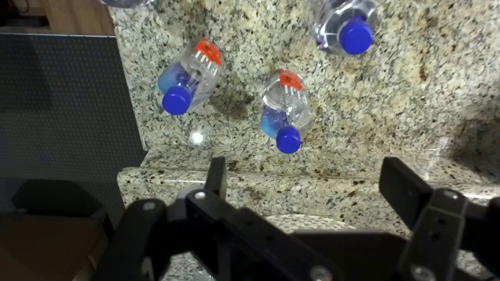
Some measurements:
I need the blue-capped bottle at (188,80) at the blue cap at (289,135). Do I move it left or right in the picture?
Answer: Right
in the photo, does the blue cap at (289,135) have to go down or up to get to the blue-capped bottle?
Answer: Up
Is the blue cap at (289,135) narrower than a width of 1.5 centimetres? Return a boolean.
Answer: False
